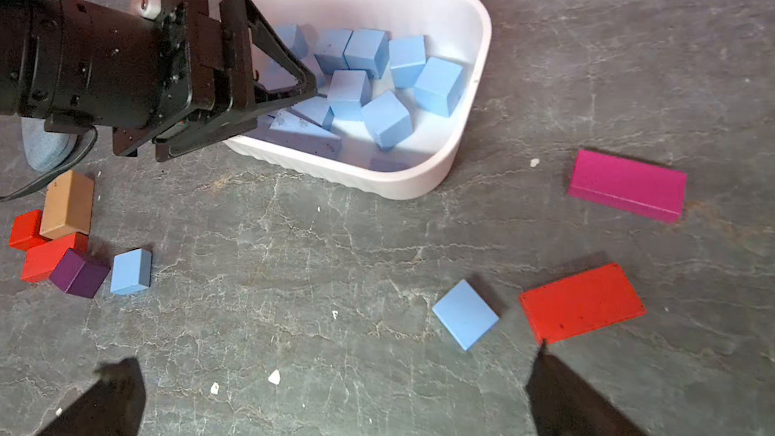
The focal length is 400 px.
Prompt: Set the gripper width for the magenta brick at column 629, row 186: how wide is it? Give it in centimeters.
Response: roughly 3.3 centimeters

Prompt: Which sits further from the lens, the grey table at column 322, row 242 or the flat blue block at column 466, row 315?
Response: I'd go with the grey table.

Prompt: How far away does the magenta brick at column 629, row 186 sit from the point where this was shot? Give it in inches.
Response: Roughly 10.1 inches from the viewpoint.

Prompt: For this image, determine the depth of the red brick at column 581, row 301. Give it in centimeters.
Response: Depth: 23.7 centimeters.

